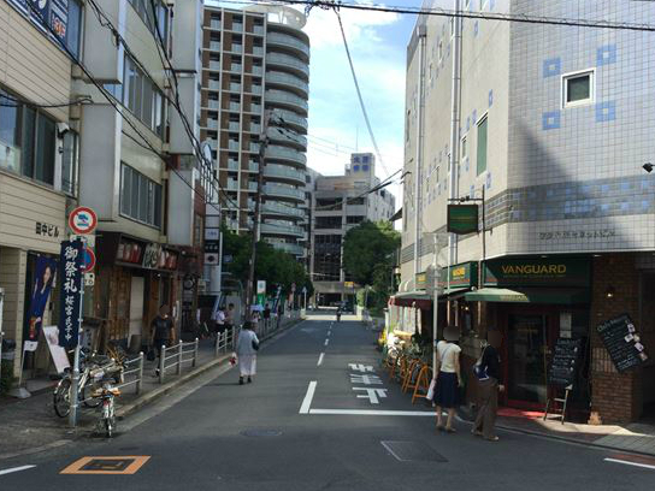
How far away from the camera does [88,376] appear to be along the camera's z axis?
1089 cm

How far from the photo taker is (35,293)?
13.8 metres

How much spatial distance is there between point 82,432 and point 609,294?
9.38 m

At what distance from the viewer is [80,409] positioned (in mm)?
11075

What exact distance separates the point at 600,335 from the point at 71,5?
14529 millimetres

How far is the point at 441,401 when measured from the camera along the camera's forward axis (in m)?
10.7

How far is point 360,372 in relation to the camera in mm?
19299

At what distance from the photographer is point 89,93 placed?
16418mm

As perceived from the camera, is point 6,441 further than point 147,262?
No

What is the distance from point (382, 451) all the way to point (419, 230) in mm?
16189

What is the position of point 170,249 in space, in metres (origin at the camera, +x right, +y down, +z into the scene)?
(-6.35, 0.17, 25.25)

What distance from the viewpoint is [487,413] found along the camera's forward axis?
1009 centimetres

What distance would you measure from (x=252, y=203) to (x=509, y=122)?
2684 inches

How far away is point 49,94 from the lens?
584 inches

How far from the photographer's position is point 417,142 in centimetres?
2556

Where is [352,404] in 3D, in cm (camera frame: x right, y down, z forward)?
(51, 331, 1295)

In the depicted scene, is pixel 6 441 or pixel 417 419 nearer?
pixel 6 441

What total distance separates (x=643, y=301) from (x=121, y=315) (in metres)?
16.0

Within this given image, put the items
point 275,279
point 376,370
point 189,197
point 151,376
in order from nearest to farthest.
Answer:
point 151,376 < point 376,370 < point 189,197 < point 275,279

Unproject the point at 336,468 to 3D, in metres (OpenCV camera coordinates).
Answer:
(0.11, 2.73, 7.61)

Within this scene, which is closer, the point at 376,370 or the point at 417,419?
the point at 417,419

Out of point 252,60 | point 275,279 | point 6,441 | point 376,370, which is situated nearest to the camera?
point 6,441

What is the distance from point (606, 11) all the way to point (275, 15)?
7424cm
